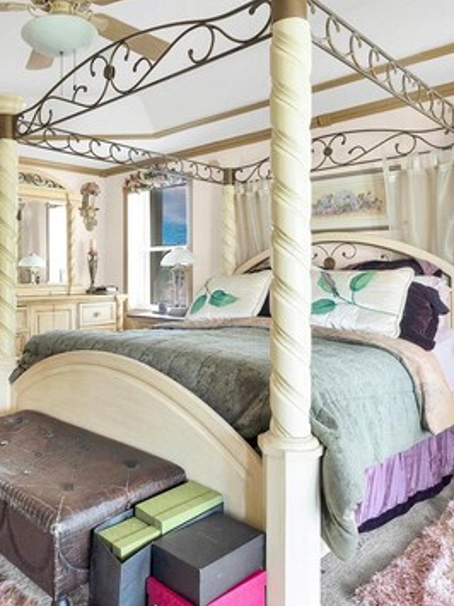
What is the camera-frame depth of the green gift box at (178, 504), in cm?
166.2
